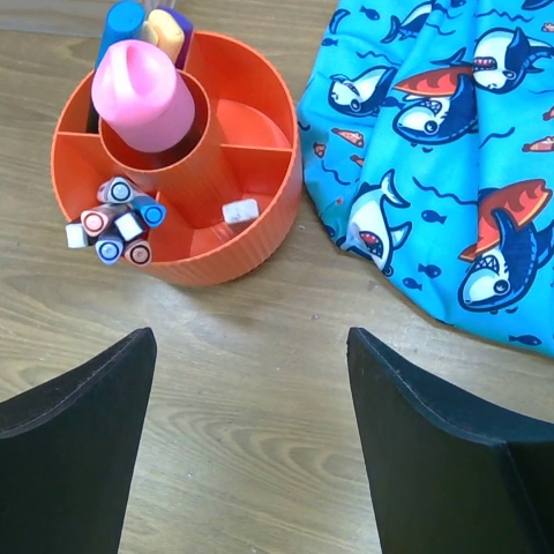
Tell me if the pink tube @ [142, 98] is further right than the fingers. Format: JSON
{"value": false}

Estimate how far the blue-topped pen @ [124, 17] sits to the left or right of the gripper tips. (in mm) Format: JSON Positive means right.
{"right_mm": -63}

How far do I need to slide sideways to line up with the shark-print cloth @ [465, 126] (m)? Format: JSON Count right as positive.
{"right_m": 0.141}

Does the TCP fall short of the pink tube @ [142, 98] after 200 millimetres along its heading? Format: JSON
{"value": false}

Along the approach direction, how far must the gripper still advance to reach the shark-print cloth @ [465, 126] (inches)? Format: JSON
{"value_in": 7.6}

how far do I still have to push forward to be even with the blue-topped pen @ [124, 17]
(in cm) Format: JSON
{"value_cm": 15.9}

